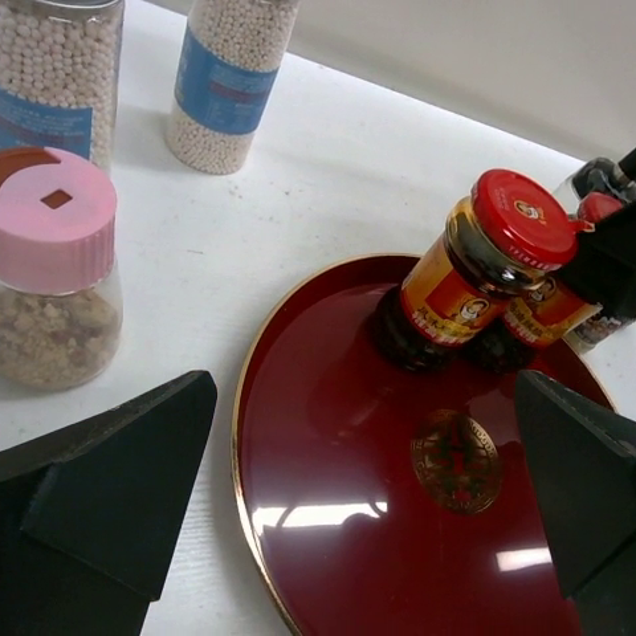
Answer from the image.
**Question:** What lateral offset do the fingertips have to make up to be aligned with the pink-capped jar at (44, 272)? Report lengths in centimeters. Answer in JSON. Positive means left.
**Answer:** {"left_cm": 11.8}

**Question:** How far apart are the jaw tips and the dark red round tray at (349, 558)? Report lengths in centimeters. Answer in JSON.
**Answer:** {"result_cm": 16.2}

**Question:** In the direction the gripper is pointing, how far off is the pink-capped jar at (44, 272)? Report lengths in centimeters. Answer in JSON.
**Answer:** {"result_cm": 5.2}

